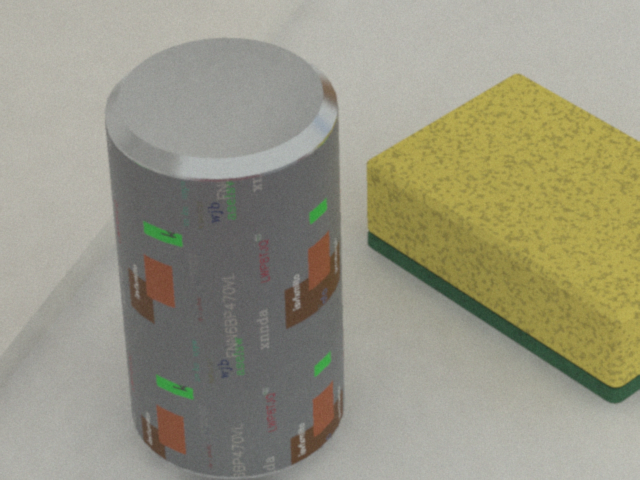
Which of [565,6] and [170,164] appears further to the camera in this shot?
[565,6]

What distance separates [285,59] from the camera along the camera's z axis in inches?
29.34

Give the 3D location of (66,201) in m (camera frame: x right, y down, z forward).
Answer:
(-0.085, -0.013, 0.874)

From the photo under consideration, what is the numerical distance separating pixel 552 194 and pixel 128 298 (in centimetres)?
15.3

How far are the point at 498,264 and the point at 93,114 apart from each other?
0.568ft

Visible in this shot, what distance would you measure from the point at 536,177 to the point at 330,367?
0.358ft

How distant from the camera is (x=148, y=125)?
0.722 m

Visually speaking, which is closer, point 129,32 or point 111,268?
point 111,268

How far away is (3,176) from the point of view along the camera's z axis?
2.907 feet

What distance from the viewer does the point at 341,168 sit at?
35.65 inches

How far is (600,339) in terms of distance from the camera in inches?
31.34

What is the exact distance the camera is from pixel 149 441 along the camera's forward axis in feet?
2.588

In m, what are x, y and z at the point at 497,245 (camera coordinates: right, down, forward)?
(0.056, 0.002, 0.815)

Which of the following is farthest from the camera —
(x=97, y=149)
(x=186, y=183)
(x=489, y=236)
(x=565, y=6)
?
(x=565, y=6)

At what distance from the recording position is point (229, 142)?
715mm

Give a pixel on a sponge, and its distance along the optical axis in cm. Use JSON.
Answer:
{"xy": [523, 226], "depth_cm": 82.0}

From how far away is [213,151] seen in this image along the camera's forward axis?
2.336 feet

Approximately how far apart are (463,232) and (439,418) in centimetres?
6.1
